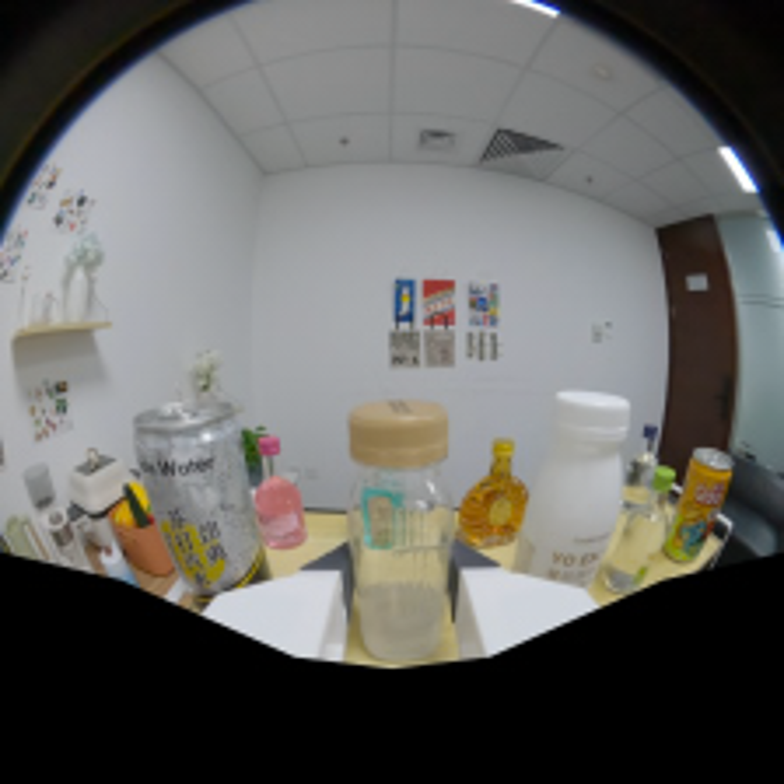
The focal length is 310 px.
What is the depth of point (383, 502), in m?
0.092
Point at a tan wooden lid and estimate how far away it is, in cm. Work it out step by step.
Position in the image: (386, 435)
Endpoints: (351, 434), (446, 434)
Apparent size = 446 − 351 = 95 px
Physical size ≈ 2.9 cm
Depth = focal length × physical size / apparent size = 310 × 2.9 / 95 = 9.5 cm
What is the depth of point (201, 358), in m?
1.148
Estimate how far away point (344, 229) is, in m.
1.773
